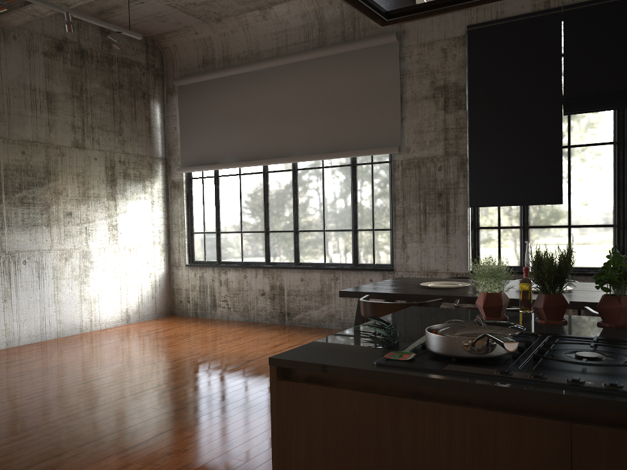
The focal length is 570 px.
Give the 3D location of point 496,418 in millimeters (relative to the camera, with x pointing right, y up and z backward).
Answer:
(469, -470, -1441)

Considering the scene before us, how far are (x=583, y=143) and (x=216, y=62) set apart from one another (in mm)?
6305

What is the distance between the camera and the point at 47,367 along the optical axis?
6991 mm

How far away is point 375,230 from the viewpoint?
349 inches

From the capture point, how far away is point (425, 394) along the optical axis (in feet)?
5.22

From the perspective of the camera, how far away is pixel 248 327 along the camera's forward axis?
9.52m

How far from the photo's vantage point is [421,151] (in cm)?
833

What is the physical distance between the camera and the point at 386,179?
8747 mm

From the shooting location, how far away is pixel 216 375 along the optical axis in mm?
6442

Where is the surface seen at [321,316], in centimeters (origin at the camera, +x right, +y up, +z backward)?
(13, -135, -929)

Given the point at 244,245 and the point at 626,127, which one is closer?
the point at 626,127

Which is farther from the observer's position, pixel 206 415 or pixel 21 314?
pixel 21 314

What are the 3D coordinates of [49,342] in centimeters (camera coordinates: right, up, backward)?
(-401, -164, -858)

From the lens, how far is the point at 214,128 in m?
10.3

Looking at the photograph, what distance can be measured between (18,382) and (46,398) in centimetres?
85

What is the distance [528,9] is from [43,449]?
7459 mm

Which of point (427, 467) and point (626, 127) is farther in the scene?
point (626, 127)

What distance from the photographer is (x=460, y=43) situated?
8.01 meters

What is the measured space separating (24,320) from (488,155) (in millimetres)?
7172

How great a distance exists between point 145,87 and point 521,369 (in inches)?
402

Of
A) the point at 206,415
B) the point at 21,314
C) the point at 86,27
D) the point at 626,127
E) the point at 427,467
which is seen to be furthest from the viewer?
the point at 86,27

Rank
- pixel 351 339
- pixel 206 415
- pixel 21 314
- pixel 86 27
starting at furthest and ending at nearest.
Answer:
pixel 86 27 → pixel 21 314 → pixel 206 415 → pixel 351 339

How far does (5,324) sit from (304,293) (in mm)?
4519
